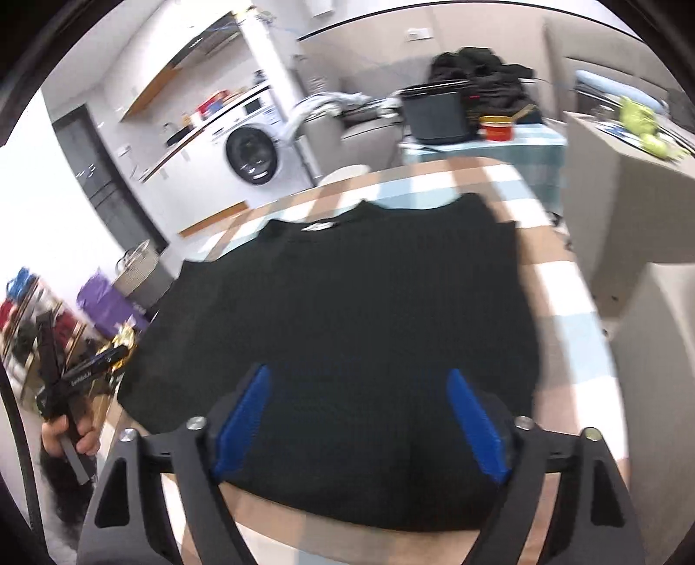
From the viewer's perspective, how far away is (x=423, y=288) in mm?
243

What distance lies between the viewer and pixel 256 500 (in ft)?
0.557

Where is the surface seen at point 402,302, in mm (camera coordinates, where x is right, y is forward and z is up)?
(42, 243, -2)

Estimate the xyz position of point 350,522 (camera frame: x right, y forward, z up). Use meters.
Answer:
(-0.005, 0.138, -0.155)

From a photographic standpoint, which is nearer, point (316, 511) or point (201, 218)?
point (316, 511)

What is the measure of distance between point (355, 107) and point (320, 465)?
1.877m

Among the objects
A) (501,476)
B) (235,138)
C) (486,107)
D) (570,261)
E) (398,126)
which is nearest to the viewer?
(501,476)

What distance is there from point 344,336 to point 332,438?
0.312 feet

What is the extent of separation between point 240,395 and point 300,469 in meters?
0.122

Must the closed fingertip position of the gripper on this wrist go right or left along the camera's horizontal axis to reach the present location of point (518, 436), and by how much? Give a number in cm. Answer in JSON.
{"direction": "right", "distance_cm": 5.0}

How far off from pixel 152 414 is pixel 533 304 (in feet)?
1.499

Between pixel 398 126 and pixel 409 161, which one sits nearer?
pixel 409 161

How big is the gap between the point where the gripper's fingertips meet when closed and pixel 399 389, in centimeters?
7.9

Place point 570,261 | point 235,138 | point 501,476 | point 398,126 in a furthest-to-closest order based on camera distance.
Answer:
point 235,138, point 398,126, point 570,261, point 501,476

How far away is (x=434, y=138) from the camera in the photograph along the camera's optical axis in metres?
0.817

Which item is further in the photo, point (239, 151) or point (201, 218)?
point (201, 218)

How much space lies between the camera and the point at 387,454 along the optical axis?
162 mm

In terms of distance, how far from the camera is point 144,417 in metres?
0.250

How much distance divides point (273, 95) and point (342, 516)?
2.146 metres

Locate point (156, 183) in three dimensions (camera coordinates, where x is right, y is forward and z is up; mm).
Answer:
(-2244, 2132, 1297)

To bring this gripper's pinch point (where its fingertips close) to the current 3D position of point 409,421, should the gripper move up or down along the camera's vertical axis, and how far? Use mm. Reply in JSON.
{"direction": "down", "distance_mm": 50}

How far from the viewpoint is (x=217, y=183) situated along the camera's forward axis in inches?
81.37

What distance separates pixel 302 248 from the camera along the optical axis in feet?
1.223

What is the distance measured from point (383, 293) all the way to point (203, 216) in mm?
2850

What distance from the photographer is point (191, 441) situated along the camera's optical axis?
0.062m

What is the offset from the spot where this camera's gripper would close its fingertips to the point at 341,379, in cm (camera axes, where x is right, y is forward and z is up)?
(-1.5, 8.8, -3.0)

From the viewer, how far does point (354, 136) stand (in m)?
1.404
